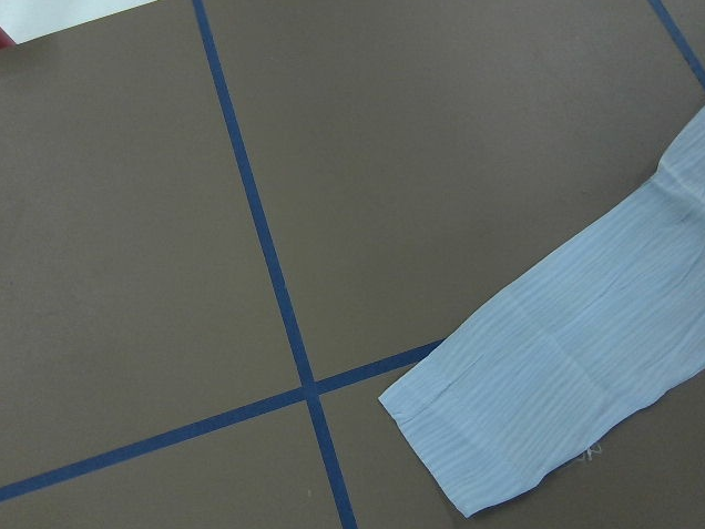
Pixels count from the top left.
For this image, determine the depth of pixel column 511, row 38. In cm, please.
46.7 cm or so.

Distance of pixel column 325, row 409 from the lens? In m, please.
Depth: 0.381 m.

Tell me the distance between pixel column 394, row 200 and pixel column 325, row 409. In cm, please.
Roughly 17.6 cm.

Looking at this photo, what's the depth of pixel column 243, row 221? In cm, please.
The depth is 42.9 cm.

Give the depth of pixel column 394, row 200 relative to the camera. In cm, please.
Around 42.7 cm.

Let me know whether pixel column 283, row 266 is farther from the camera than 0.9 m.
no

